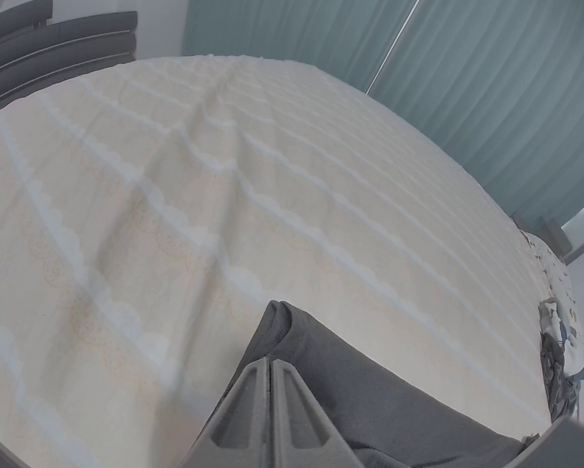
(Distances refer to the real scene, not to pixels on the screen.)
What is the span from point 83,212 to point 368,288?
0.809 feet

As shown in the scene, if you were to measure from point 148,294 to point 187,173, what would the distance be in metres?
0.117

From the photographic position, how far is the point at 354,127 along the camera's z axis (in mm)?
467

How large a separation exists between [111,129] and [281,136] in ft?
0.731

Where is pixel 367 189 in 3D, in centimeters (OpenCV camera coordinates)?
(10.6, -6.4, 29.5)

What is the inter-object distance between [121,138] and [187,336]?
0.729 ft

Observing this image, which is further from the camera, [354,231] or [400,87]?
[400,87]

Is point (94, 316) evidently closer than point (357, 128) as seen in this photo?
Yes

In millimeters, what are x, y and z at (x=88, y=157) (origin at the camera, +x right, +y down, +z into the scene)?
(-195, -81, 150)

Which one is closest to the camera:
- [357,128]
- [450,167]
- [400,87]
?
[357,128]

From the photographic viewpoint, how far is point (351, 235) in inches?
8.59

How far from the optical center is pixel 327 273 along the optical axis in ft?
0.577

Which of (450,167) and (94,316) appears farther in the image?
(450,167)

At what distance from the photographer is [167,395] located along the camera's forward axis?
3.23 inches

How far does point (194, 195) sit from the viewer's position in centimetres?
17.0

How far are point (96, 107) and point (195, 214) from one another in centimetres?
25.6

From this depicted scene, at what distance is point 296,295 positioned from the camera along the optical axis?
0.152 meters

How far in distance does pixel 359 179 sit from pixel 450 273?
0.186 meters

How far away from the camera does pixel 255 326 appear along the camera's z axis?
12.7 cm

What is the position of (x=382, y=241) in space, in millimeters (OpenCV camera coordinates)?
(103, 7, 235)

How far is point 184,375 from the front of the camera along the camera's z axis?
92 mm

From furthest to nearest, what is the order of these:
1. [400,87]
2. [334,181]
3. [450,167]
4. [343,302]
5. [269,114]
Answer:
[400,87], [450,167], [269,114], [334,181], [343,302]

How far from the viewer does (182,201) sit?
0.162m
